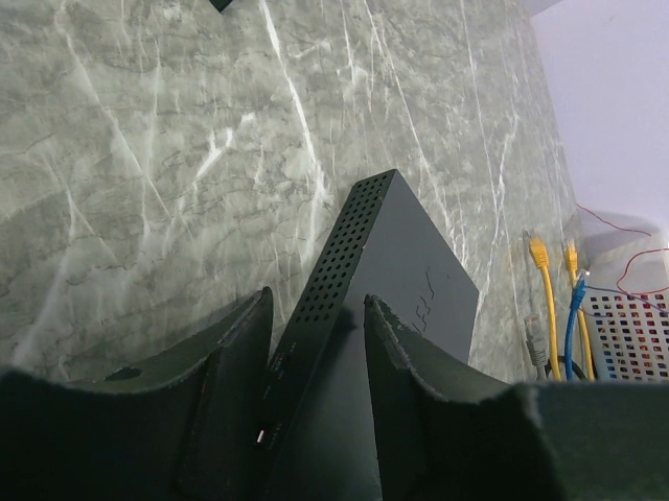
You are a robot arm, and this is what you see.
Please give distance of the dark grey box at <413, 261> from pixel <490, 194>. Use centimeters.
It's about 20.9 cm.

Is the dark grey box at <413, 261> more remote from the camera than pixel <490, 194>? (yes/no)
no

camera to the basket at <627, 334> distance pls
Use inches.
About 19.3 in.

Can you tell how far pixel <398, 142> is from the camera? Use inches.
10.0 in.

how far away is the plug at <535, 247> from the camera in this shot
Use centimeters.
Approximately 39.8 cm.

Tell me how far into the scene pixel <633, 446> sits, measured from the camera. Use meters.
Depth: 0.030 m.

